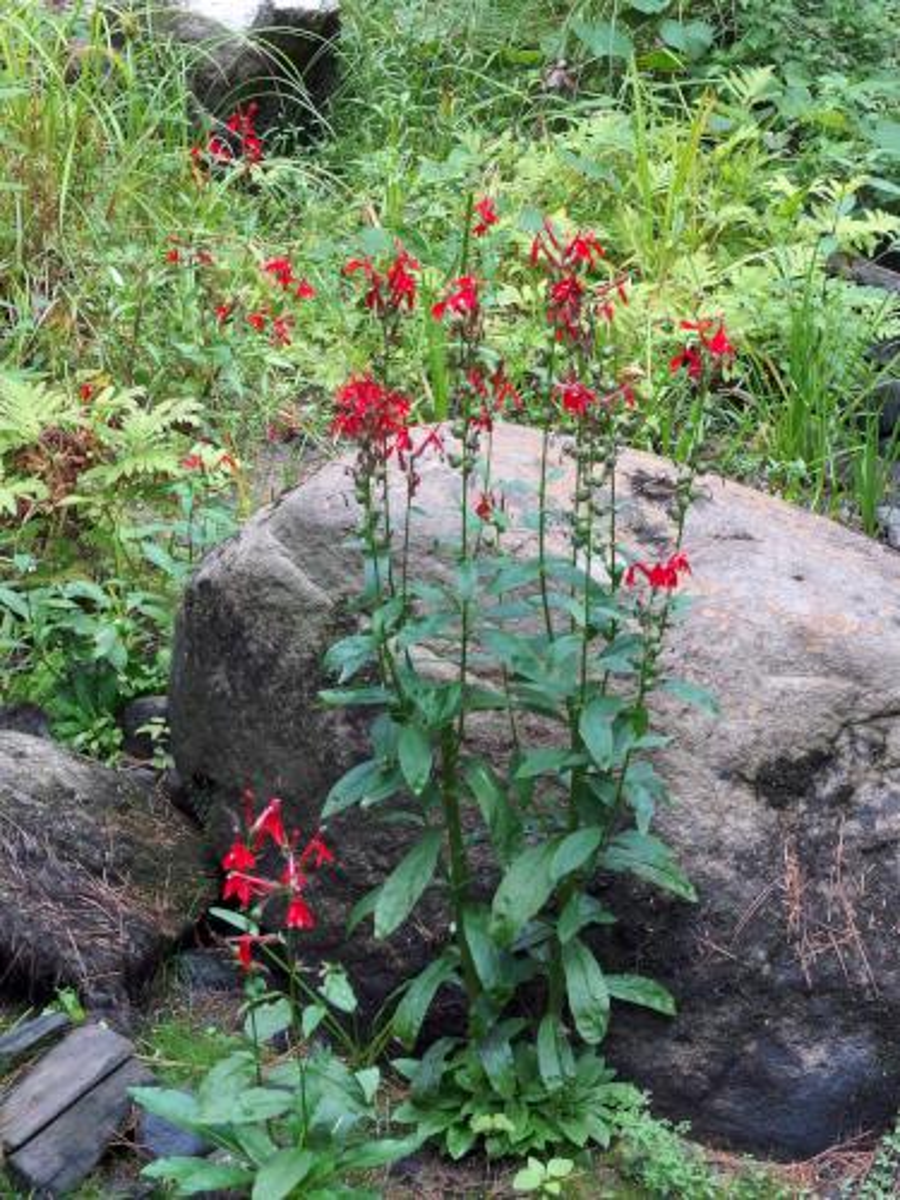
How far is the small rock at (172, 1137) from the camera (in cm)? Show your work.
Opposite edges: (137, 1116), (209, 1150)
Real size ≈ 14.8 cm
Size in the image = √((209 - 137)² + (1150 - 1116)²) = 80 px
Focal length ≈ 1770 px
Depth = focal length · real size / size in the image = 1770 · 14.8 / 80 = 327.4 cm
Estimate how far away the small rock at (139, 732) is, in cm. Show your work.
Opposite edges: (143, 695), (143, 759)
Real size ≈ 16.4 cm
Size in the image = 759 - 695 = 64 px
Depth = focal length · real size / size in the image = 1770 · 16.4 / 64 = 453.6 cm
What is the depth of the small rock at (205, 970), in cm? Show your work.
Opposite edges: (177, 972), (240, 972)
Real size ≈ 13.6 cm
Size in the image = 240 - 177 = 63 px
Depth = focal length · real size / size in the image = 1770 · 13.6 / 63 = 382.1 cm
